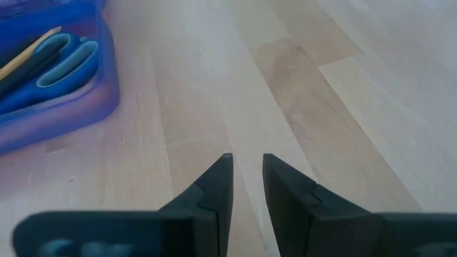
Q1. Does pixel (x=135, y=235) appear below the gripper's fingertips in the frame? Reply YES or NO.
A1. YES

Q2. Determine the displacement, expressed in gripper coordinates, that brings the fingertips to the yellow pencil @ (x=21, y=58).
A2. left: 0.194 metres, up: 0.043 metres, forward: 0.117 metres

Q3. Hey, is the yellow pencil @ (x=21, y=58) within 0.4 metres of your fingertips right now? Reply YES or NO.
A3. YES

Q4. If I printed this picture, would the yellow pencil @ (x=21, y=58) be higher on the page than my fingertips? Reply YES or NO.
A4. YES

